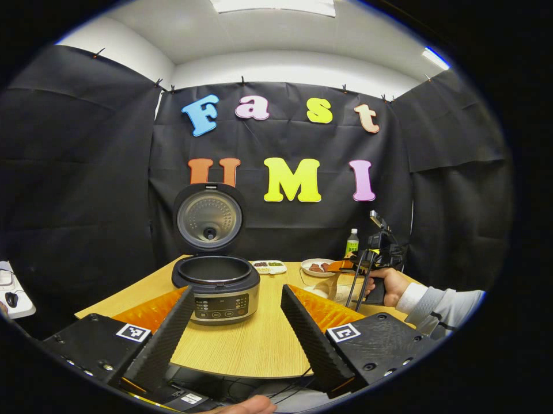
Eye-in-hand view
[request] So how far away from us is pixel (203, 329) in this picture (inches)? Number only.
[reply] 12.3
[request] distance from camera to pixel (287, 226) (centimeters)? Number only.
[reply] 106.1
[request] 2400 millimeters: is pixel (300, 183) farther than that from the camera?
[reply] No
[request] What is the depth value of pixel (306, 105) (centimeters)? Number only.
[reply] 108.3
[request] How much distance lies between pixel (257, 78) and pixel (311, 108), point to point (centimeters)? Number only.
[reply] 50.4
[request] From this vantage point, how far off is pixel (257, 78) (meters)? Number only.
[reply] 1.069
